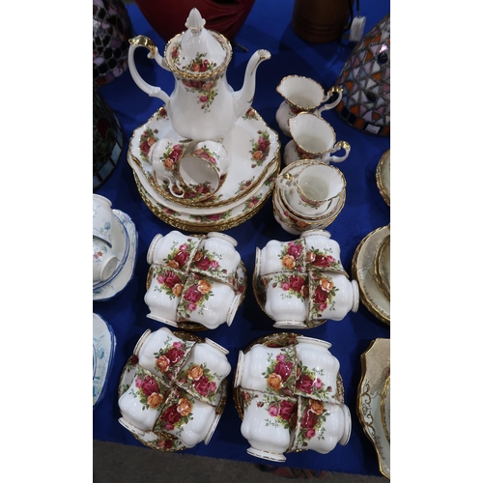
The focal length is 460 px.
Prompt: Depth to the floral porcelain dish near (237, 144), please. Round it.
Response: about 74 centimeters

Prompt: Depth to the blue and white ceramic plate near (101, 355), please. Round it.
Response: about 66 centimeters

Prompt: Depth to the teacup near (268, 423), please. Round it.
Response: about 58 centimeters

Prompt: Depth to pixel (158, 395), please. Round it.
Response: about 59 centimeters

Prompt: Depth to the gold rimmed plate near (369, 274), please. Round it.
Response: about 71 centimeters

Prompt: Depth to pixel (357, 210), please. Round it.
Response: about 78 centimeters

